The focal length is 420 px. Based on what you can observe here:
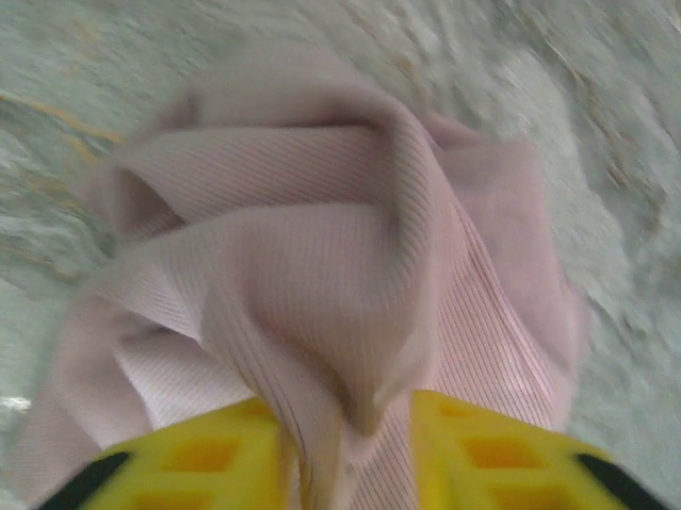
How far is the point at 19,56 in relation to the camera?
0.466ft

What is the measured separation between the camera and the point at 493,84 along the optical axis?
0.211 meters

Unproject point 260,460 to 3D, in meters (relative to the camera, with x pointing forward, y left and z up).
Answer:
(0.062, 0.012, -0.031)

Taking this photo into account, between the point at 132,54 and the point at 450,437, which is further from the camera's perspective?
the point at 132,54

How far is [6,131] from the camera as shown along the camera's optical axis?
0.144 metres

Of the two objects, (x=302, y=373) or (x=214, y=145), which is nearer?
(x=302, y=373)

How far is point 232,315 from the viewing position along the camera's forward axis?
0.273ft

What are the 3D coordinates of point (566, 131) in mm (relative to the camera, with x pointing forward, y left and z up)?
(234, -128, 70)

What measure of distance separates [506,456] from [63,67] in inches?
7.00

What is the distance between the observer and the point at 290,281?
93 millimetres

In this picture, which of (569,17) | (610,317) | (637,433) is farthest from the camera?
(637,433)

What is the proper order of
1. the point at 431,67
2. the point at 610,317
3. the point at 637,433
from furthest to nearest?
the point at 637,433 > the point at 610,317 > the point at 431,67

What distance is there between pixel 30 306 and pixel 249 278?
4.55 inches

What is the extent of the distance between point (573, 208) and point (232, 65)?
205mm

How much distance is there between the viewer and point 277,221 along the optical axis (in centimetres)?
10.6

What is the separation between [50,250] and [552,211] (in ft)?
0.810

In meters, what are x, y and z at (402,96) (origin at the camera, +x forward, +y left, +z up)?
(0.194, -0.029, 0.074)

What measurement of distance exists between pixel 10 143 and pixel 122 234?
4.7 cm

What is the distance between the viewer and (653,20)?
0.242 m

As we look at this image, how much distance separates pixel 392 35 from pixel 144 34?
10.3 centimetres

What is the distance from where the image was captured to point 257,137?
12.9 centimetres

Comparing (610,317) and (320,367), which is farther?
(610,317)

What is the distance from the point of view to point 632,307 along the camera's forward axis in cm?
28.3
